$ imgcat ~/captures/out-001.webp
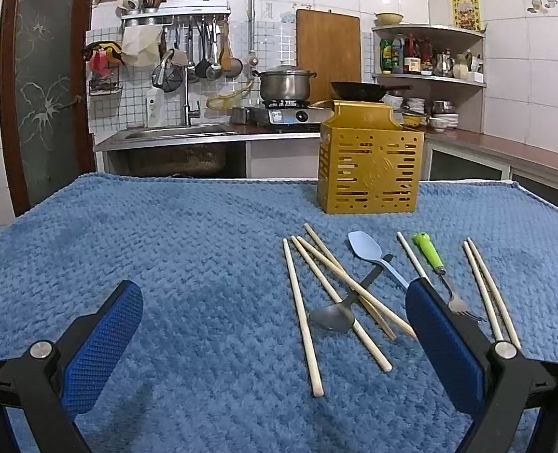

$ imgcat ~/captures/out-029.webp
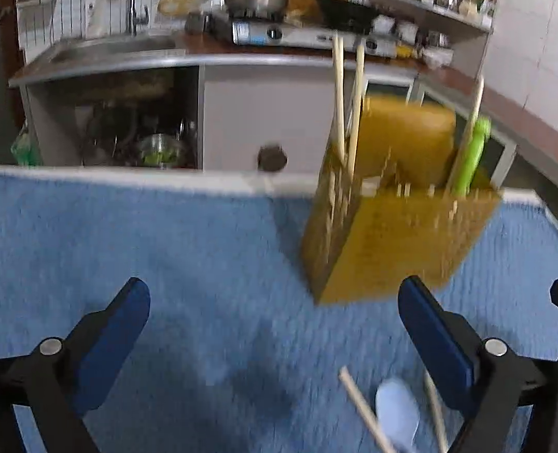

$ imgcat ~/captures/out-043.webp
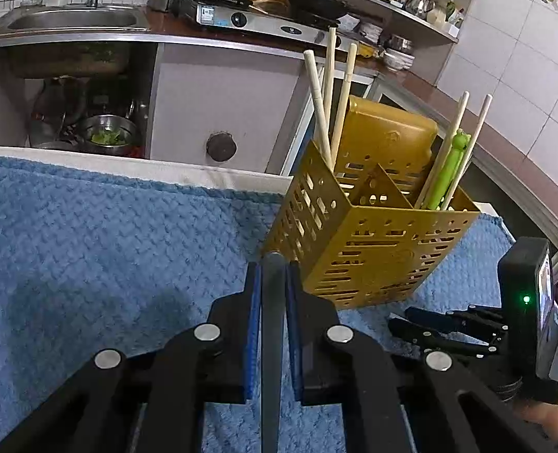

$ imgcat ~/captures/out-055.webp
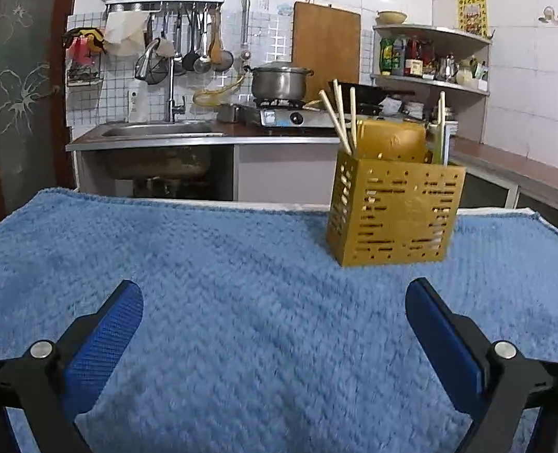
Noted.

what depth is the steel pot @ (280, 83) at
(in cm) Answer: 125.8
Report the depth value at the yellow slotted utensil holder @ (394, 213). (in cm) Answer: 35.4
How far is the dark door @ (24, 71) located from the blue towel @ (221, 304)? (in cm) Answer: 178.2
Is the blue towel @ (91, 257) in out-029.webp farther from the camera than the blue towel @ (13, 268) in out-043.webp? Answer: Yes.
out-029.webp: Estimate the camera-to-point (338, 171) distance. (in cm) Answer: 23.5
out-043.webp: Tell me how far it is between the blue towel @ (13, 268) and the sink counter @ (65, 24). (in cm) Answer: 88.1
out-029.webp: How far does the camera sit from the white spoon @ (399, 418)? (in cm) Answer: 20.3
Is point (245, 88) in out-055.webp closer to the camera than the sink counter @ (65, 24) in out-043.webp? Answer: No.
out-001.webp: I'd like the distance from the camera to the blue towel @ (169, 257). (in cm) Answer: 34.9
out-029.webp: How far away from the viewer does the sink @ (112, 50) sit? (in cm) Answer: 85.5
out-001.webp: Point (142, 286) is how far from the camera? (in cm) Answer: 29.5
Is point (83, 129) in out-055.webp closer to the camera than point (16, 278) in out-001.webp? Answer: No.
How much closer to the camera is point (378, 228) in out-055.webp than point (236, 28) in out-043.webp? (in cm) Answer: 53.2
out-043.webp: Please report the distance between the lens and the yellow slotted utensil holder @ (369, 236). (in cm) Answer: 21.2
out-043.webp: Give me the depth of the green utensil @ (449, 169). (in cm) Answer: 26.6
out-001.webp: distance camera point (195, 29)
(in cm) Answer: 143.3
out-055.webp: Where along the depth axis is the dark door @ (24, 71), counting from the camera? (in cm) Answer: 114.7
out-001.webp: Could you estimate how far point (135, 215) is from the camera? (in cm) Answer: 45.8
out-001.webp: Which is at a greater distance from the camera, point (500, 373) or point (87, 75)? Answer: point (87, 75)
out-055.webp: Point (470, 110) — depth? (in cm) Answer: 164.4
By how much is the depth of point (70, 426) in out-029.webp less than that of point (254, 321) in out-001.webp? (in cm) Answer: 21.8
